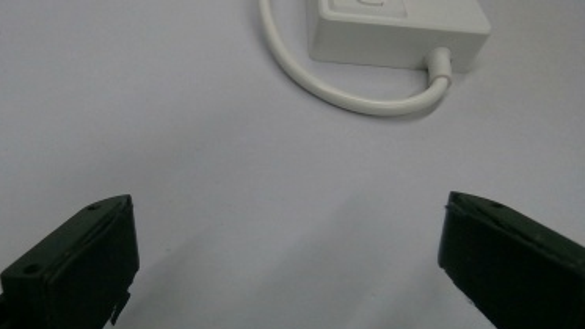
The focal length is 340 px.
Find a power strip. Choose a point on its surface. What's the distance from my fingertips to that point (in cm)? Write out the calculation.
Where the fingertips would meet: at (281, 210), depth ≈ 11.4 cm
Power strip: at (383, 33), depth ≈ 16.7 cm
Ahead = object depth - fingertip depth = 16.7 - 11.4 = 5.3 cm
Right of the fingertips ≈ 5.5 cm
Down from the fingertips ≈ -8.4 cm
Straight-line distance = √(ahead² + right² + down²) = √(5.3² + 5.5² + (-8.4)²) = 11.4 cm
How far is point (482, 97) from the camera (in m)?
0.175
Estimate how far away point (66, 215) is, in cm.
12.6
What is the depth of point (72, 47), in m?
0.176
